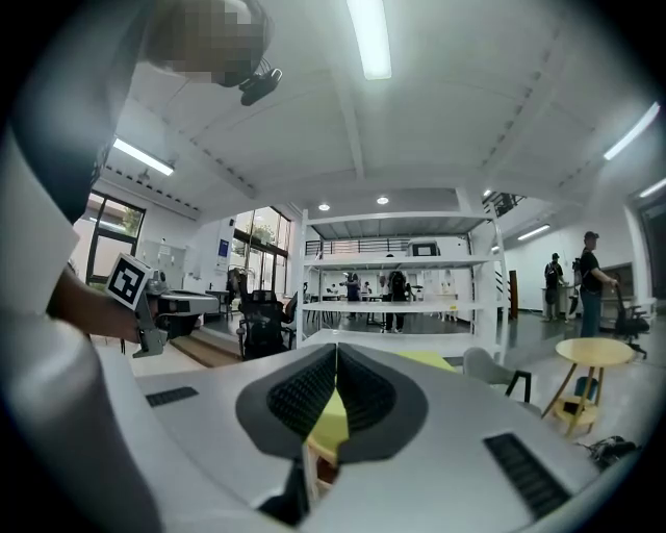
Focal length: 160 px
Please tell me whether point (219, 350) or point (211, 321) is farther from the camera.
point (211, 321)
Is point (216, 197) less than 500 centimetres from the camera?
yep
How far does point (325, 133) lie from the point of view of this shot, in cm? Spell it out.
one hundred fifty-three centimetres
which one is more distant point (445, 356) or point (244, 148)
point (244, 148)
